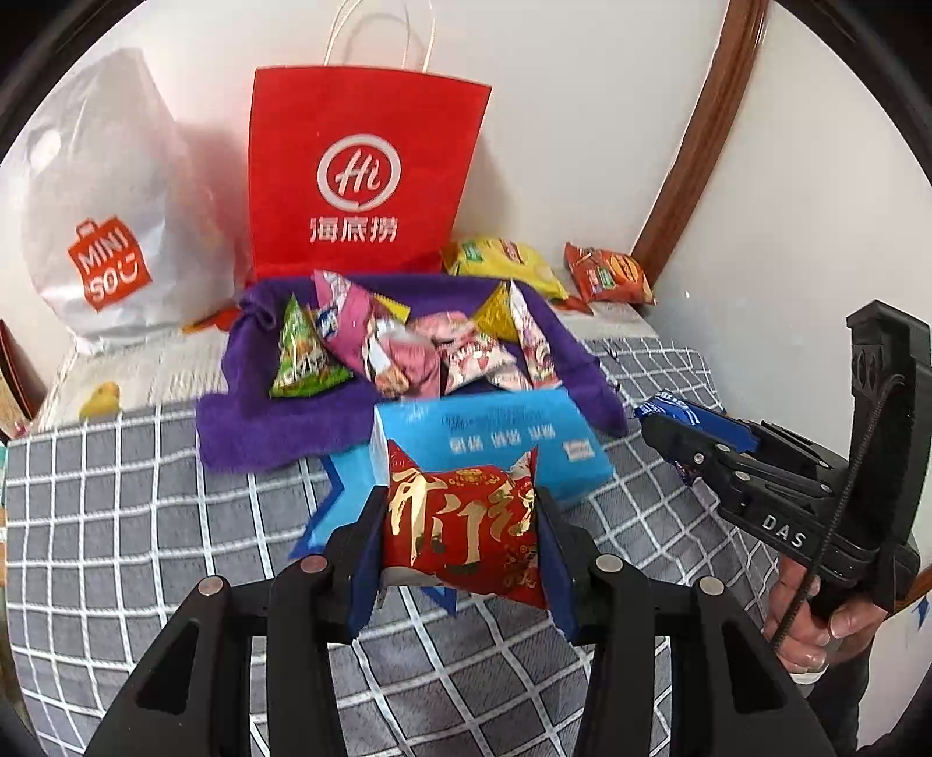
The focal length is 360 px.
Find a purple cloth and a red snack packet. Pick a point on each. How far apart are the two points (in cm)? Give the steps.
Purple cloth: at (247, 432), depth ≈ 21.2 cm
Red snack packet: at (458, 527), depth ≈ 9.3 cm
Gap across the image ≈ 14.4 cm
Depth gap = 21.2 − 9.3 = 11.9 cm
Total distance = √(gap across the image² + depth gap²) = √(14.4² + 11.9²) = 18.7 cm
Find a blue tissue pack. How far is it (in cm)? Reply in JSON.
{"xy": [451, 432], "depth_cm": 22.5}
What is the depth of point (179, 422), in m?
0.228
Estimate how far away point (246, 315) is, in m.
0.282
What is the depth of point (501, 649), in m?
0.188
